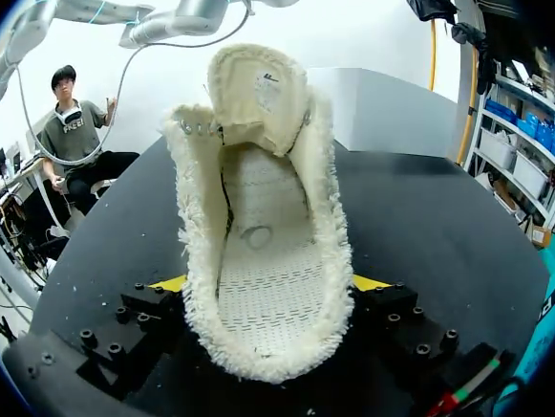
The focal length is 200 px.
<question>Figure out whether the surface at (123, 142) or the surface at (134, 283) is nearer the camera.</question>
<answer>the surface at (134, 283)</answer>
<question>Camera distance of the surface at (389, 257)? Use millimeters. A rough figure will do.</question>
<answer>138 mm</answer>
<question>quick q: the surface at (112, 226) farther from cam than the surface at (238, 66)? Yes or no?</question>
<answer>yes</answer>
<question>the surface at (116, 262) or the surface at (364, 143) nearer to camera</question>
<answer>the surface at (116, 262)</answer>
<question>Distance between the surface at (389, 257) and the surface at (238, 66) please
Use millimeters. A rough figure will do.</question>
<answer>186 mm</answer>
